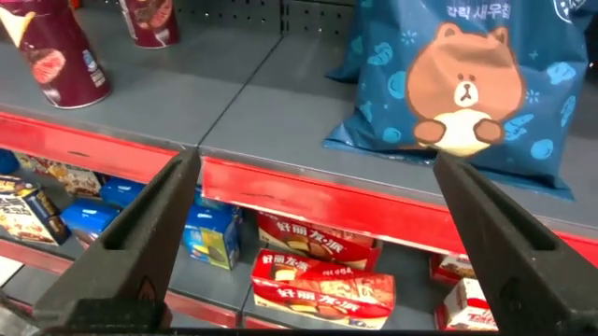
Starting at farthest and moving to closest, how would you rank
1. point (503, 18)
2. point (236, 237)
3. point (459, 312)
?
point (236, 237) → point (459, 312) → point (503, 18)

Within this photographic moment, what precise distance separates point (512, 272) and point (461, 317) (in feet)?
1.709

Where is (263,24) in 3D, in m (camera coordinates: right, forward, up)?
(-0.052, 0.501, 0.232)

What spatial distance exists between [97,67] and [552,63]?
424mm

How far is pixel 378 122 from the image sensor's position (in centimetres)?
27.1

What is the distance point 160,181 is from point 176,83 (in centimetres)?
31.9

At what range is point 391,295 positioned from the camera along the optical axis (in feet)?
1.661

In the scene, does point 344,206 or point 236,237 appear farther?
point 236,237

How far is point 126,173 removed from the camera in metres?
0.311

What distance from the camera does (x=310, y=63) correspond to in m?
0.427

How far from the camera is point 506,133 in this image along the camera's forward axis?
24.3cm

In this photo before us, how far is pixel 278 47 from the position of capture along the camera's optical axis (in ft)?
1.525

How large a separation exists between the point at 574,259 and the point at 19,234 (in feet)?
3.130

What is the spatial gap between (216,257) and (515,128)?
57.0 centimetres

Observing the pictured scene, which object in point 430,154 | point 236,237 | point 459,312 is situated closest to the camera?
point 430,154

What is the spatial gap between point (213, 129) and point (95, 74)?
0.492 ft

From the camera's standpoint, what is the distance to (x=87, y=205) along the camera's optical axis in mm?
613

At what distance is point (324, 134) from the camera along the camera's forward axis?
31.4cm

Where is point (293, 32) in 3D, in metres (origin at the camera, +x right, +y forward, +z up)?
(-0.004, 0.500, 0.219)

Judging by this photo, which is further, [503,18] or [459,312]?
[459,312]

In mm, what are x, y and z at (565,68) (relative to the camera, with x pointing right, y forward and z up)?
(201, 229, 74)

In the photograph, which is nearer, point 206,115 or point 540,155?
point 540,155

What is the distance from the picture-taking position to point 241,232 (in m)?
0.704
